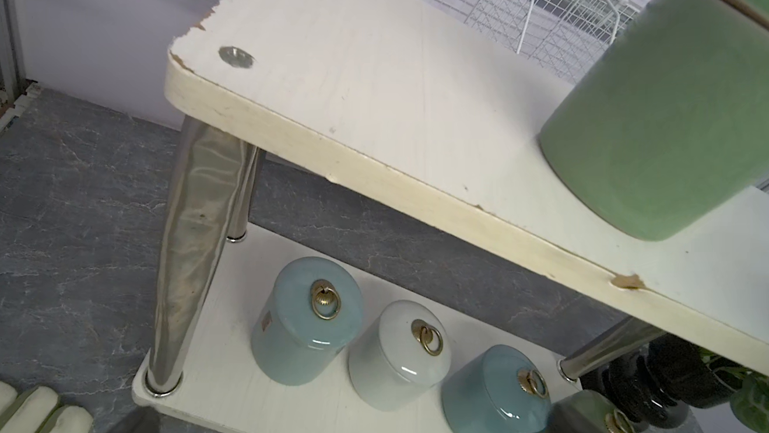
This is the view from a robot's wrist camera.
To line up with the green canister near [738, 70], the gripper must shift right.
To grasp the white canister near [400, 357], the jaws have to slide right.
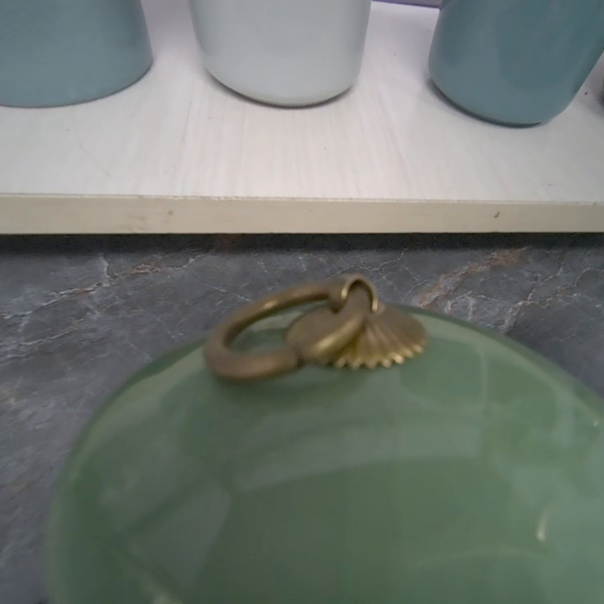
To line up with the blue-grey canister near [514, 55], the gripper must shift right.
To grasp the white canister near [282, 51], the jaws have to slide left.
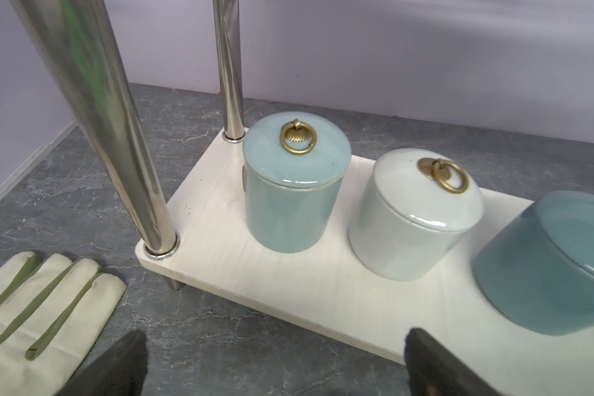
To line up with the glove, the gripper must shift left.
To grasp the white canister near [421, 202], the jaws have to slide right.
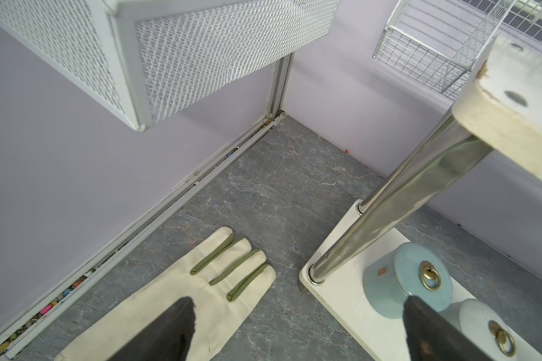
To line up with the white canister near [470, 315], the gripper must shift right.
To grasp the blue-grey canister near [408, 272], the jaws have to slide right.
